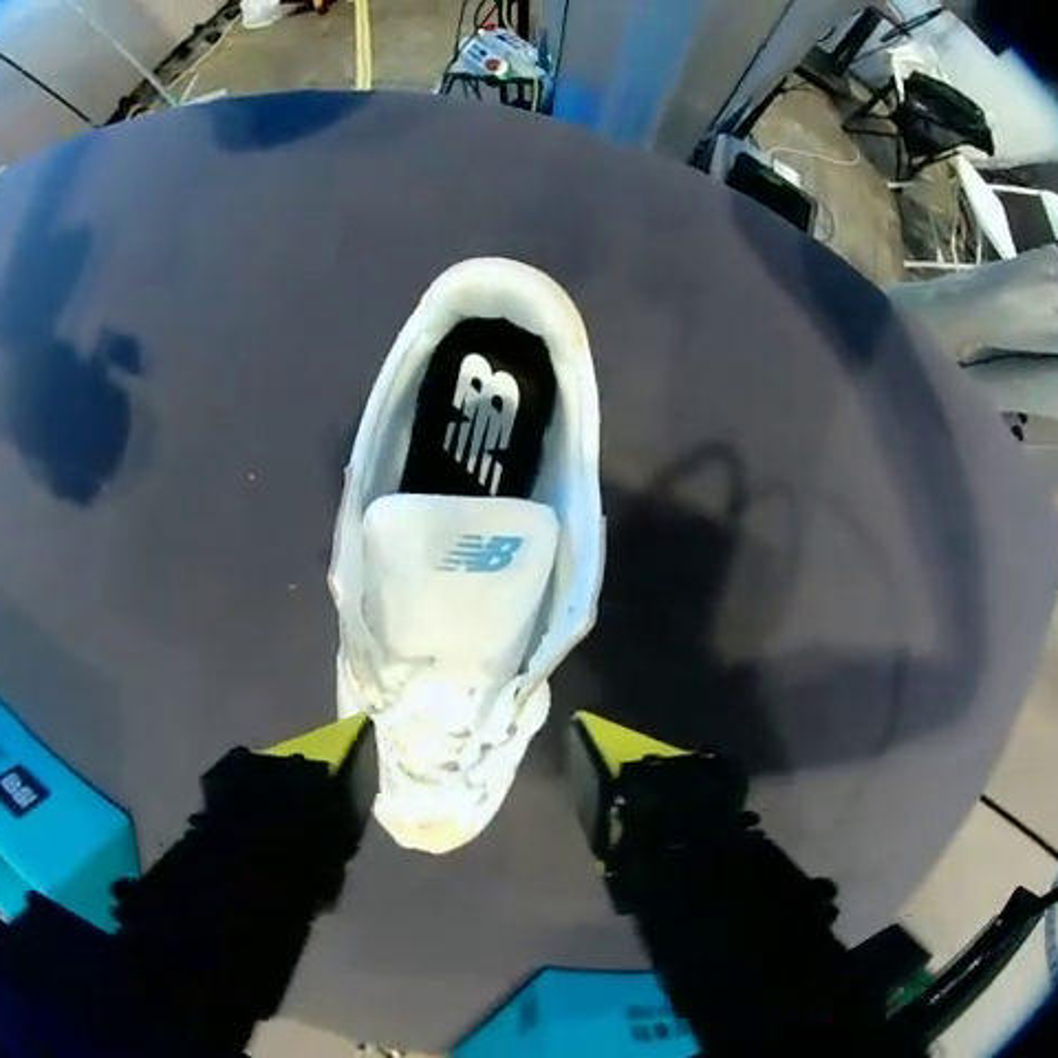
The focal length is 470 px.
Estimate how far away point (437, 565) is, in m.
0.150
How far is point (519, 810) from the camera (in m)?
0.269
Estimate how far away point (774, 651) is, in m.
0.253
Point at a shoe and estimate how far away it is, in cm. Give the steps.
Pixel: (468, 534)
Endpoints: (336, 537), (600, 574)
Apparent size = √((600 − 336)² + (574 − 537)²) = 267 px
Actual size ≈ 9.1 cm
Depth = focal length × actual size / apparent size = 470 × 9.1 / 267 = 16.0 cm
